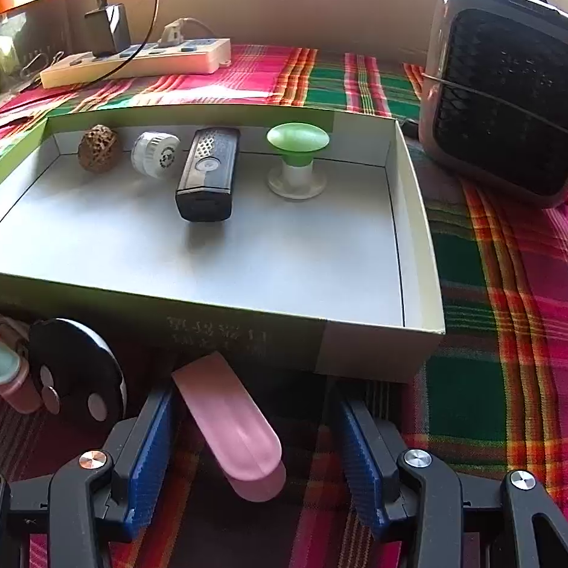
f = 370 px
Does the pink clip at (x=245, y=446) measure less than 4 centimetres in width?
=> Yes.
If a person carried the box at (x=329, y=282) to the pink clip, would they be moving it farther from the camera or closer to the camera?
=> Closer.
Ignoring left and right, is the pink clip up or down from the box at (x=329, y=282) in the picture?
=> Down.
